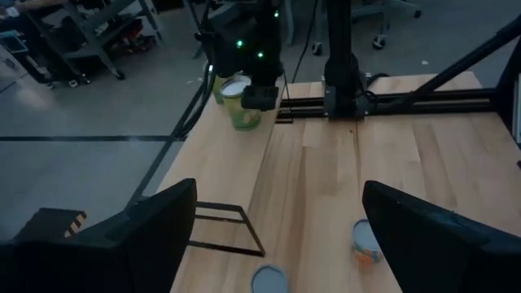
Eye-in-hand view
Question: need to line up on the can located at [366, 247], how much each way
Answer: 16.8 cm right / 25.7 cm down

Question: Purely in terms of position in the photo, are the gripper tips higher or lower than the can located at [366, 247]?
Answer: higher

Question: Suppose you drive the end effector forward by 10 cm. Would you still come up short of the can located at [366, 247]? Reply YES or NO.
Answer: YES

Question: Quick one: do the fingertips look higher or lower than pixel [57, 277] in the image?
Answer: higher

